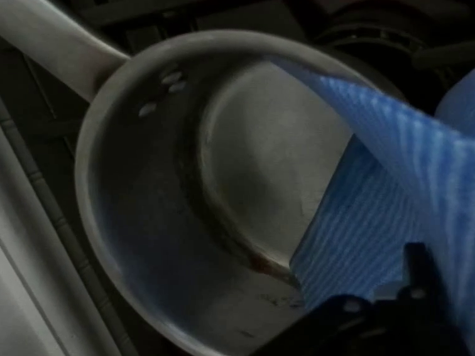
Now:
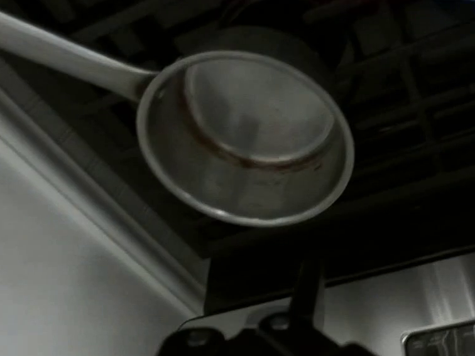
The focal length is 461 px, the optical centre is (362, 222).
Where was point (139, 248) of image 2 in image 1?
[84, 343]
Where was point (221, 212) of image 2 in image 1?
[183, 333]
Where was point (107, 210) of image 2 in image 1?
[59, 280]
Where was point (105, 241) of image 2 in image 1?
[38, 321]
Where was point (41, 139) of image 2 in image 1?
[8, 164]
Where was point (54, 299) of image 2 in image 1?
out of view
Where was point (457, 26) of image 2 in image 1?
out of view
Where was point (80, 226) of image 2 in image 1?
[11, 292]
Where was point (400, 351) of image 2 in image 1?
out of view
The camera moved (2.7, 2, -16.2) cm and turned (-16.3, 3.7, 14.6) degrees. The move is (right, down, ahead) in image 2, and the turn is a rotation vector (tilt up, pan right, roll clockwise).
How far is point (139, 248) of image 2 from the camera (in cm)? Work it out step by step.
Match in image 1: (84, 343)
Lens distortion: small
With the camera's turn undone = (84, 343) rotated by (16.3, -3.7, -14.6) degrees = (82, 281)
Disparity in x = 82 - 139 = -57 px
Pixels from centre = 82 - 362 = -280 px
Depth = (focal length · move right - pixels from centre · move ahead) / disparity = (461 · 2.7 - (-280) · (-16.2)) / (-57) = (1244.7 - 4536) / (-57) = -3291.3 / (-57) = 57.7 cm
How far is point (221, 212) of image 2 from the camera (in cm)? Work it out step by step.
Match in image 1: (183, 333)
Lens distortion: small
With the camera's turn undone = (183, 333) rotated by (16.3, -3.7, -14.6) degrees = (173, 247)
Disparity in x = 173 - 221 = -48 px
Pixels from centre = 173 - 362 = -189 px
Depth = (focal length · move right - pixels from centre · move ahead) / disparity = (461 · 2.7 - (-189) · (-16.2)) / (-48) = (1244.7 - 3061.8) / (-48) = -1817.1 / (-48) = 37.9 cm
